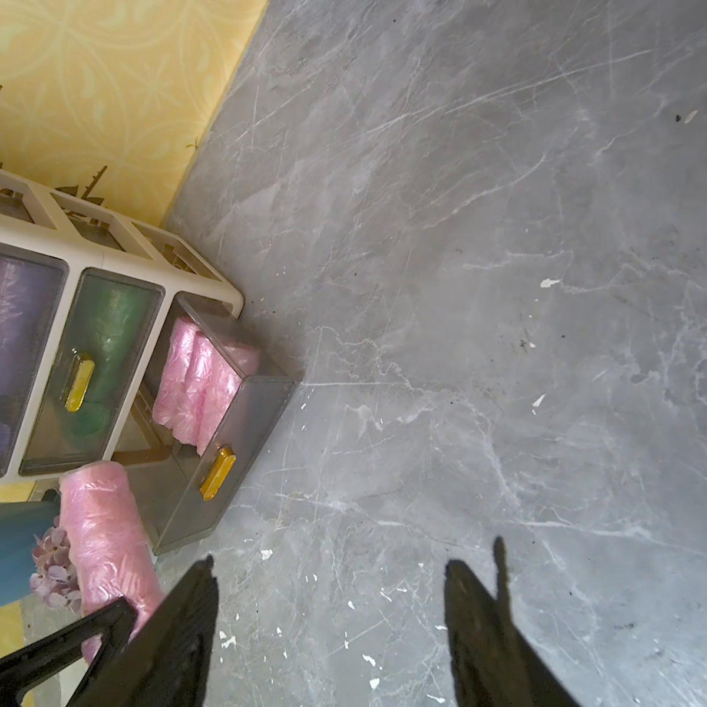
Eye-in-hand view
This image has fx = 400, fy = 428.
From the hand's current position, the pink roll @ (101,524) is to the left.
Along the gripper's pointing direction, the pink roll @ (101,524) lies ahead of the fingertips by four inches.
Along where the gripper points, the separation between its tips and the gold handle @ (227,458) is eight inches.
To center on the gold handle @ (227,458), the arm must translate left.
